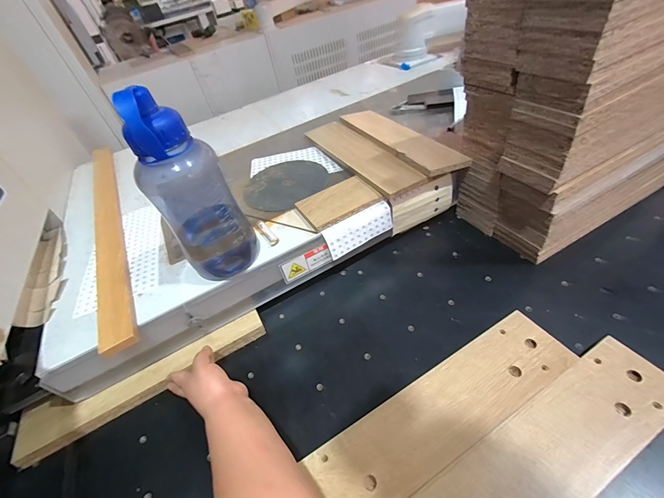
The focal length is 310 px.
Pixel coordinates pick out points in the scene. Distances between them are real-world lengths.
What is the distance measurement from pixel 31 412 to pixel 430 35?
4.250 feet

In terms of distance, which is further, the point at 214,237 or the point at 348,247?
the point at 348,247

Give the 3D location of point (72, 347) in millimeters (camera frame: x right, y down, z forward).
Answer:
(-374, 143, 450)

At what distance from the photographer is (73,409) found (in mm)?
471

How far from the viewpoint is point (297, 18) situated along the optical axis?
226.4 cm

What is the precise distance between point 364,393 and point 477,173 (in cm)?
42.0

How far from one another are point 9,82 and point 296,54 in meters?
1.66

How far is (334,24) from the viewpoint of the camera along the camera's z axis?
2259 millimetres

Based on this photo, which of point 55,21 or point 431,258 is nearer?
point 431,258

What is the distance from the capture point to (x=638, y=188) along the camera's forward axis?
57.3cm

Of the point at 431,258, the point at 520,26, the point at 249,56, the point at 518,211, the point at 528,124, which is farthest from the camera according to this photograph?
the point at 249,56

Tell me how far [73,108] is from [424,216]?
65.52 inches

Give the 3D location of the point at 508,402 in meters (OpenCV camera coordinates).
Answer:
(0.213, 0.186, 0.377)

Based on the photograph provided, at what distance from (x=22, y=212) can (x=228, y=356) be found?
48.4 cm

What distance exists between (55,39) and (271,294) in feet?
5.83

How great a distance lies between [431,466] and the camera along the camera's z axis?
0.34m

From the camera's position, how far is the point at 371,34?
209.3 cm

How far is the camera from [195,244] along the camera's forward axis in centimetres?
44.4

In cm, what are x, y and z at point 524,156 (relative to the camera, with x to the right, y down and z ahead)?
(28.3, -13.5, 45.7)

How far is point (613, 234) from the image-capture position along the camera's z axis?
1.832 ft

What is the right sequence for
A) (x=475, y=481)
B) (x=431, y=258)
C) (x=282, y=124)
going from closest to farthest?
1. (x=475, y=481)
2. (x=431, y=258)
3. (x=282, y=124)

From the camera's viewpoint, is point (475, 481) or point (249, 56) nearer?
point (475, 481)

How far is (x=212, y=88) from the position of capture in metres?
1.96
